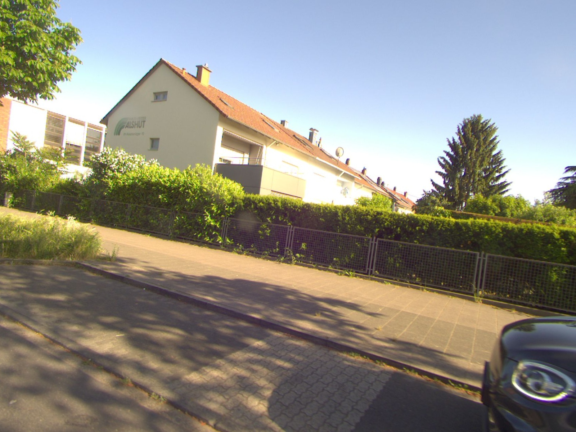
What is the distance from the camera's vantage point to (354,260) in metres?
9.57

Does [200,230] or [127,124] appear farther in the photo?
[127,124]

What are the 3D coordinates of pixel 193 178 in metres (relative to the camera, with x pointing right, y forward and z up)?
(-3.39, 12.74, 1.29)

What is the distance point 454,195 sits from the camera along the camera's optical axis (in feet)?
147

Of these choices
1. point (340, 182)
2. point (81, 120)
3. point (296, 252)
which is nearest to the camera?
point (296, 252)

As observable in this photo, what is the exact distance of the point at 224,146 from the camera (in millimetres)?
20419

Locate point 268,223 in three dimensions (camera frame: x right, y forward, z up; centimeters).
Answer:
(-59, 1098, -21)

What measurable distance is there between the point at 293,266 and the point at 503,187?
148ft

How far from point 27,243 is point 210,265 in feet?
12.1

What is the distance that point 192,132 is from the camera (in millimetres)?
19311

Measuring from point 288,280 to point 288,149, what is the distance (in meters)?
17.2

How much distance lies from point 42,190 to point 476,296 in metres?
19.5

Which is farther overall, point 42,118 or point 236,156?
point 42,118

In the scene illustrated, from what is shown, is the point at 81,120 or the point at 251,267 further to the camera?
the point at 81,120

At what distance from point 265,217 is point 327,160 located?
18798mm

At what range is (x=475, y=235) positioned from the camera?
8734 mm

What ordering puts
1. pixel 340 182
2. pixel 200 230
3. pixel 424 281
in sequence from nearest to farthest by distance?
pixel 424 281 → pixel 200 230 → pixel 340 182

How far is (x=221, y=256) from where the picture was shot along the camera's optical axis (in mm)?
10449

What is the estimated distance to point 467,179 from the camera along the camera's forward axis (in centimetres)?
4751

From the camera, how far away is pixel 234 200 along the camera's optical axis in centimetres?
1179

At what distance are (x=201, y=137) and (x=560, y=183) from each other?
115 ft

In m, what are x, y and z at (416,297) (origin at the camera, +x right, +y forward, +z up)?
(2.79, 7.66, -1.70)

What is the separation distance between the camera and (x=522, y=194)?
2322cm
